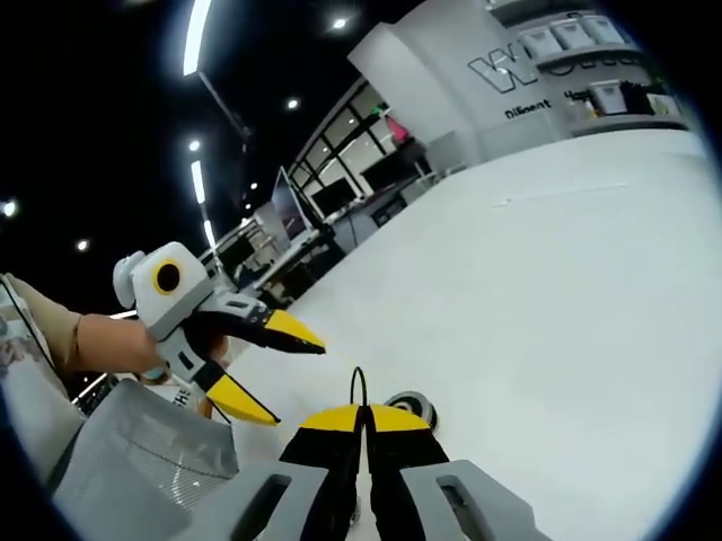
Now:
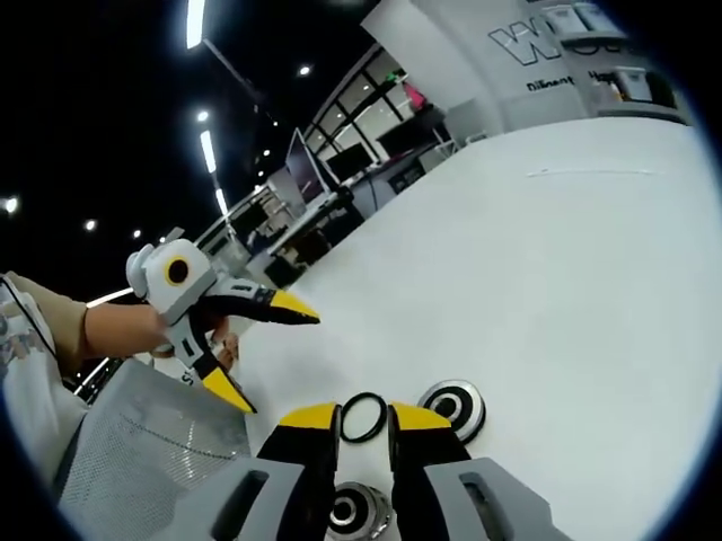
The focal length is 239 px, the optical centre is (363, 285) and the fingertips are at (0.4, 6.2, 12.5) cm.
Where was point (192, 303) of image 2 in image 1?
[185, 317]
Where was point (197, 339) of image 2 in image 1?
[196, 350]
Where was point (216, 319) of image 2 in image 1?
[210, 337]
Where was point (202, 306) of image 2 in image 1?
[195, 320]
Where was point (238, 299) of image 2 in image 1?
[232, 317]
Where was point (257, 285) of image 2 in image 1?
[255, 302]
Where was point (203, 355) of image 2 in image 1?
[205, 365]
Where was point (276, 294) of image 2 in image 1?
[274, 314]
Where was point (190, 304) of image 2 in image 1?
[182, 318]
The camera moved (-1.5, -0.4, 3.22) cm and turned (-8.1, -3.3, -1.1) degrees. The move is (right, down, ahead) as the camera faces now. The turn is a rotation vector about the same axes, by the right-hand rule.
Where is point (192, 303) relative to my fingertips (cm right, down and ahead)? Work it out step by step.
Same point in image 1: (185, 317)
Lens distortion: too large to triangulate
Estimated depth ≈ 19.3 cm
Right of the camera ≈ -17.1 cm
Down from the camera ≈ 1.8 cm
From the fingertips = (right, down, depth) − fingertips = (-17.1, 1.8, 19.3) − (0.4, 6.2, 12.5) = (-17.5, -4.4, 6.8) cm
Between the fingers? no
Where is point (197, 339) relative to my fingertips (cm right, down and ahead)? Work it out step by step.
Same point in image 1: (196, 350)
Lens distortion: too large to triangulate
Estimated depth ≈ 17.7 cm
Right of the camera ≈ -15.2 cm
Down from the camera ≈ 5.0 cm
From the fingertips = (right, down, depth) − fingertips = (-15.2, 5.0, 17.7) − (0.4, 6.2, 12.5) = (-15.6, -1.2, 5.2) cm
Between the fingers? no
